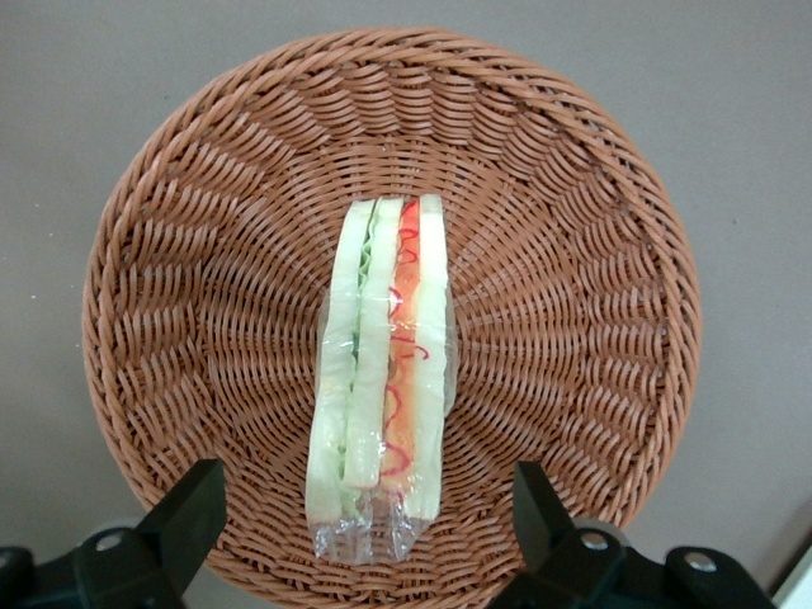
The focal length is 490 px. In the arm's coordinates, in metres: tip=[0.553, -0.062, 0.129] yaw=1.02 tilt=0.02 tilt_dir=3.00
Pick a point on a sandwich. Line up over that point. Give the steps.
Sandwich: pixel (381, 381)
Spot straight below the gripper: (373, 464)
Error right in the picture ~ 0.002 m
Error up in the picture ~ 0.024 m
Picture right, in the arm's axes = (cos(yaw), sin(yaw)) = (cos(1.02), sin(1.02)) = (0.523, 0.852)
Picture up, in the arm's axes = (-sin(yaw), cos(yaw)) = (-0.852, 0.523)
Move = error right * picture right + error up * picture up = 0.002 * (0.523, 0.852) + 0.024 * (-0.852, 0.523) = (-0.019, 0.014) m
Goal = tip + move = (0.553, -0.062) + (-0.019, 0.014) = (0.534, -0.048) m
Distance to move = sqrt((-0.019)**2 + 0.014**2) = 0.024 m
Lined up before moving (within 0.02 m)? 0.024 >= 0.02, so no
